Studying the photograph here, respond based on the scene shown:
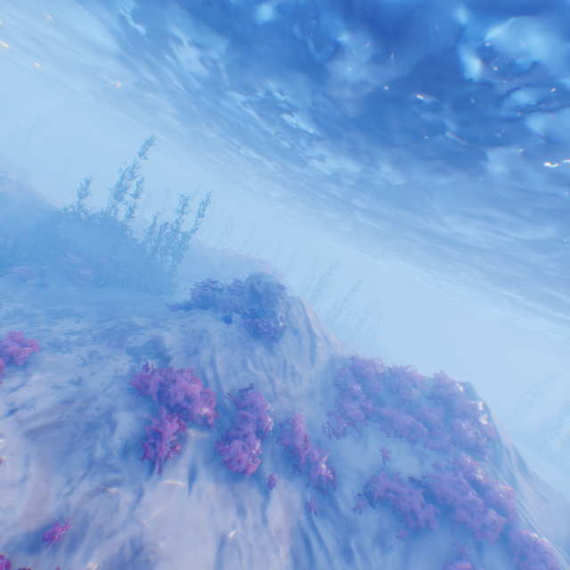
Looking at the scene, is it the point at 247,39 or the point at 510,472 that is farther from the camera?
the point at 510,472

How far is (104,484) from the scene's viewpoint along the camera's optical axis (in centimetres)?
641

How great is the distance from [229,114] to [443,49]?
14961 millimetres

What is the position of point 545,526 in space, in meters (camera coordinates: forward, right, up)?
(10.38, 9.48, -8.80)

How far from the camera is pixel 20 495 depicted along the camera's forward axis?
18.2 feet

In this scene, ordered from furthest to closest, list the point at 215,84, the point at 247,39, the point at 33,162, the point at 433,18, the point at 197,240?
the point at 33,162
the point at 197,240
the point at 215,84
the point at 247,39
the point at 433,18

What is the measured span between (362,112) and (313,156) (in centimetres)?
738

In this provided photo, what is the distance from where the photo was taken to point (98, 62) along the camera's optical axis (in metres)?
22.2

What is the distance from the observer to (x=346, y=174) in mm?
18781

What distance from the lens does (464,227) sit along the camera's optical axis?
17625 millimetres

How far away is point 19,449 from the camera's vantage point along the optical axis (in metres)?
6.26

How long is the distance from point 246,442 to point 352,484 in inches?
174

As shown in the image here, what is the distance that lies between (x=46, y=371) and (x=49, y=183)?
4325 cm

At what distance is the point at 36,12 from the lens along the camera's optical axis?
1859cm

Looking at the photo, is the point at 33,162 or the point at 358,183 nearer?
the point at 358,183

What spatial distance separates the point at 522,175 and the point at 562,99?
12.9ft

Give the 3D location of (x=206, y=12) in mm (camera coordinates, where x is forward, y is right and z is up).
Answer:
(10438, -2887, 9997)

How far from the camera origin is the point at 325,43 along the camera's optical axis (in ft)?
29.7

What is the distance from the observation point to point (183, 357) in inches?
420

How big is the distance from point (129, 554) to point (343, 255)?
70.5 meters

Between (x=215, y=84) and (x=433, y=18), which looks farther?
(x=215, y=84)

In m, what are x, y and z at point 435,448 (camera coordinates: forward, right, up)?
(11.02, 5.83, -6.32)

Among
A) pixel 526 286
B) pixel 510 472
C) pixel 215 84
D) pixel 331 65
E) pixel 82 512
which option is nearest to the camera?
pixel 82 512
